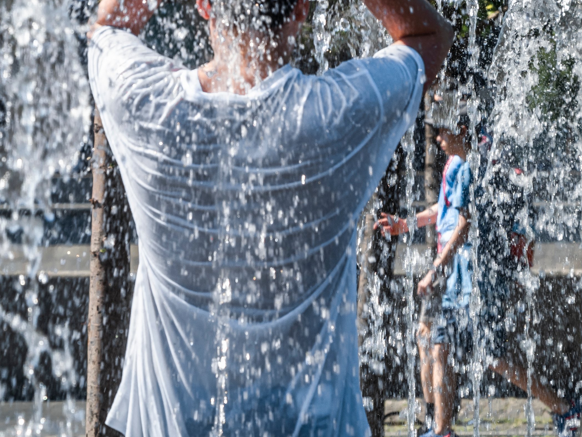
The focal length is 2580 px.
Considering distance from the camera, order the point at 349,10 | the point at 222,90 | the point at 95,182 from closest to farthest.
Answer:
the point at 222,90, the point at 95,182, the point at 349,10

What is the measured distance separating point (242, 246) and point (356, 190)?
31cm

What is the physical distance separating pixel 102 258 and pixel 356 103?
689 centimetres

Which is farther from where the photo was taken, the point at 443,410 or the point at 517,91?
the point at 517,91

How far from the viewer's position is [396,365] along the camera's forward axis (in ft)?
55.7

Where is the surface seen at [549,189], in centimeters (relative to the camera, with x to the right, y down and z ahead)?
(327, -37, 3254)

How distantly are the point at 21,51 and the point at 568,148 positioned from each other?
2305 cm

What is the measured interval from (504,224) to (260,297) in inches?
413

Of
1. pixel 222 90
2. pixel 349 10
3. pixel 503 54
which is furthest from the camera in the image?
pixel 503 54

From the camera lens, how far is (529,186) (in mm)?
17459

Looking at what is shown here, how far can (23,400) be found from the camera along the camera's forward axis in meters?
18.6

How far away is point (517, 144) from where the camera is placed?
1989 centimetres

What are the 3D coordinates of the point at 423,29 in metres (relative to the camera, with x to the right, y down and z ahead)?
(0.26, -0.37, 5.01)

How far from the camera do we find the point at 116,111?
15.4 ft

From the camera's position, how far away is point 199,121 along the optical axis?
4524 millimetres

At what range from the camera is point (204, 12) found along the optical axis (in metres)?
4.85

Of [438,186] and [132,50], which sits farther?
[438,186]

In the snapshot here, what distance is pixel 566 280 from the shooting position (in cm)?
1780

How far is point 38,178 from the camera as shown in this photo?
8.35m

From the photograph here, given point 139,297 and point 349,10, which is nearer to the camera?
point 139,297

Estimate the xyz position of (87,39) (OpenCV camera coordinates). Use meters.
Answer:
(-0.43, -0.38, 5.50)

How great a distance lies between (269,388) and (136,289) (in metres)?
0.48

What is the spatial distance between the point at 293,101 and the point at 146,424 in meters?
0.66
